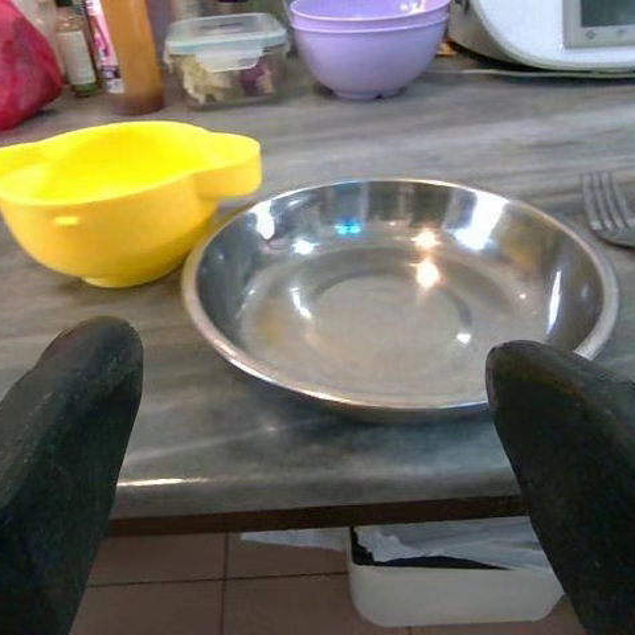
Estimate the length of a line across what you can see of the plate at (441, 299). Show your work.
Physical size ≈ 15.5 cm
Edge pixels: (184, 299), (618, 299)
Size in the image = 618 - 184 = 434 px
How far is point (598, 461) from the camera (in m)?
0.069
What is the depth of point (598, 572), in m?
0.069
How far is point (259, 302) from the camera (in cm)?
24.1
